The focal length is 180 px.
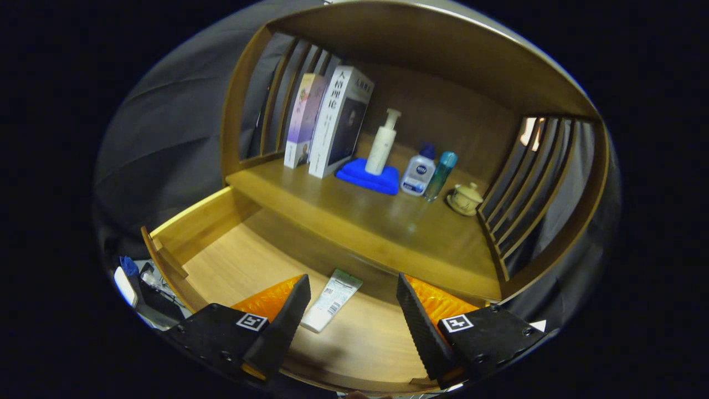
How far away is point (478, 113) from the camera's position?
28.8 centimetres

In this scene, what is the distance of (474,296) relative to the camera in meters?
0.18

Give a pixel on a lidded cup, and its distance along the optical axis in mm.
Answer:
[466, 198], 326 mm

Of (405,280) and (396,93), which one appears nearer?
(405,280)

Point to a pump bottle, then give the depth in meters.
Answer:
(383, 143), 0.319 meters

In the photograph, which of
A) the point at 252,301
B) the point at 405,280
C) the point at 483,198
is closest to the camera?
the point at 252,301

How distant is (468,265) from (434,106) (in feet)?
1.22

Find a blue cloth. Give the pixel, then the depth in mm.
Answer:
(368, 178), 350 mm

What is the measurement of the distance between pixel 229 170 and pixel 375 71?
0.40m

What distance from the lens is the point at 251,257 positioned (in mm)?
267

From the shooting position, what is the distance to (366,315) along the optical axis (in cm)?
24.4

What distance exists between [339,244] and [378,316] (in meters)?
0.17

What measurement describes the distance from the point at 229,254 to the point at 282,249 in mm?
104

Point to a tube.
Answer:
[332, 298]

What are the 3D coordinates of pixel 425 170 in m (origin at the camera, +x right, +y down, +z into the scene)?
(0.122, -0.076, 0.314)

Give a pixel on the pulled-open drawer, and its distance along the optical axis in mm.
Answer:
(215, 219), 246 mm

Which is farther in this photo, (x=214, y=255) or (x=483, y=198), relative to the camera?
(x=483, y=198)

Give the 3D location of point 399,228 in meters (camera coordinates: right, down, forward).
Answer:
(0.061, 0.038, 0.271)

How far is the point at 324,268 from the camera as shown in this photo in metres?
0.30

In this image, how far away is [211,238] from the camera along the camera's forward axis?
0.25 m

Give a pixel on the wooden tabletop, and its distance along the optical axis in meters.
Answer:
[354,221], 0.259 meters

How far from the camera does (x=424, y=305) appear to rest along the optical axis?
0.09 meters

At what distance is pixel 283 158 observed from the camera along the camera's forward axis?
385mm
